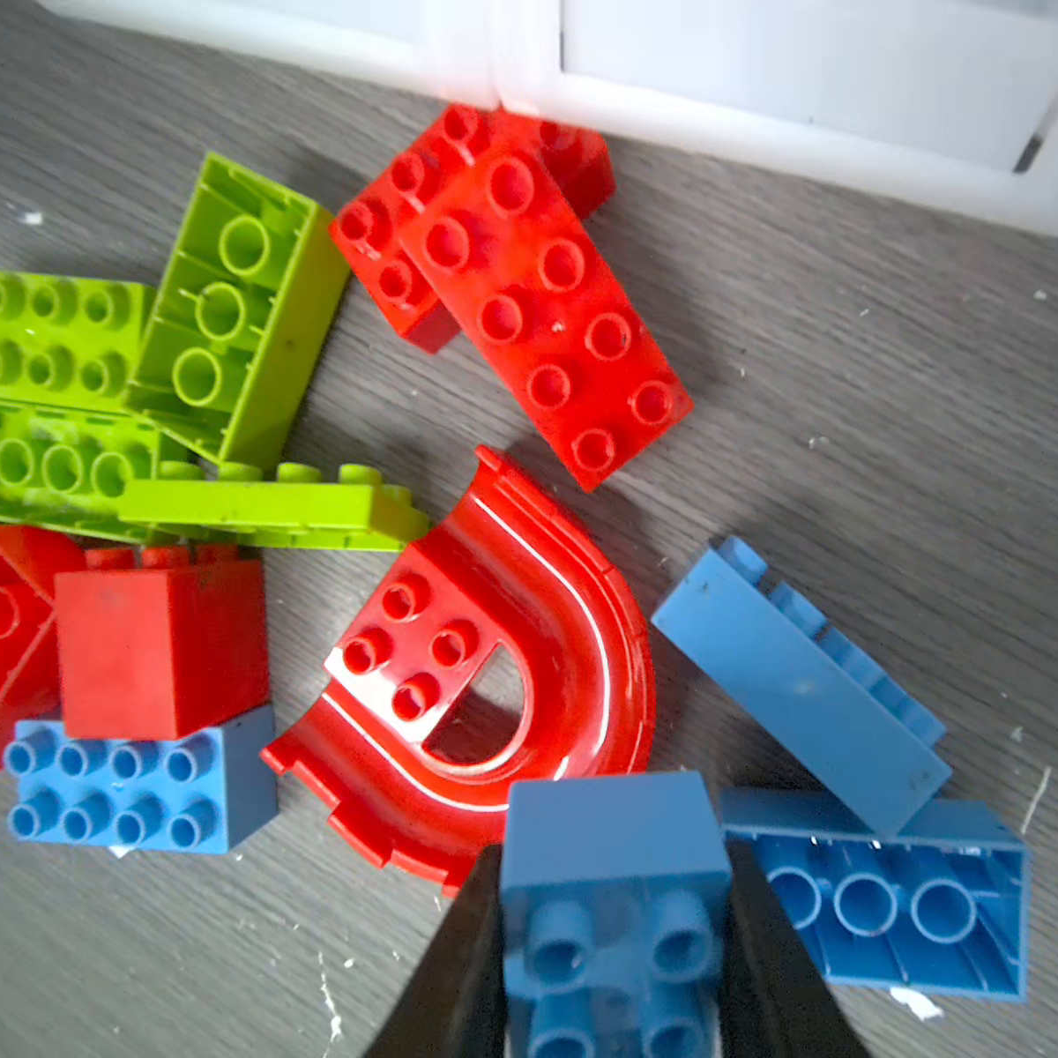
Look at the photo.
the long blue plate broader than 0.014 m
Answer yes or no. Yes.
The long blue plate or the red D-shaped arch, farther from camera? red D-shaped arch
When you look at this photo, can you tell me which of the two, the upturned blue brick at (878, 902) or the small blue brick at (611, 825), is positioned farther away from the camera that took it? upturned blue brick
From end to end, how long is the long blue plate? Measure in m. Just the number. 0.064
